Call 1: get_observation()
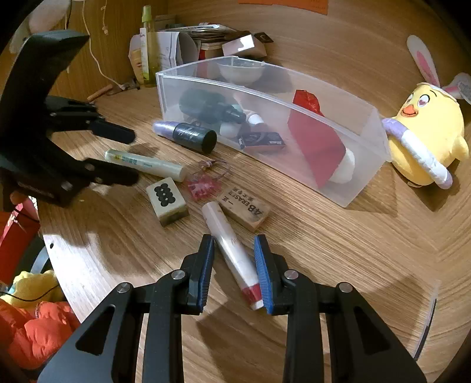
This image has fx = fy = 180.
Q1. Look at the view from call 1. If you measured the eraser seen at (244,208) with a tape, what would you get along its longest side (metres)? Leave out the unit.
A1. 0.042

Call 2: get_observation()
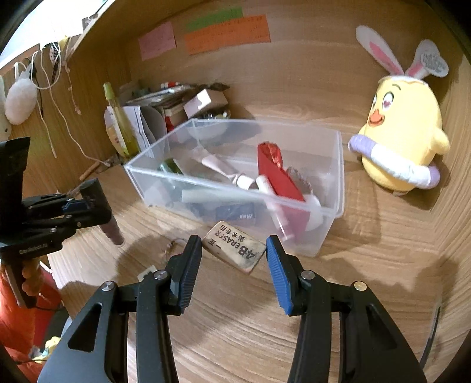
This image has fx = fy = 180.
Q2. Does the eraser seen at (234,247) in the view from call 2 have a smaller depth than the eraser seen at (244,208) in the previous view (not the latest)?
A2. yes

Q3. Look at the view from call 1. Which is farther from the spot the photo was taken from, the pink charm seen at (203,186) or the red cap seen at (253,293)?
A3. pink charm

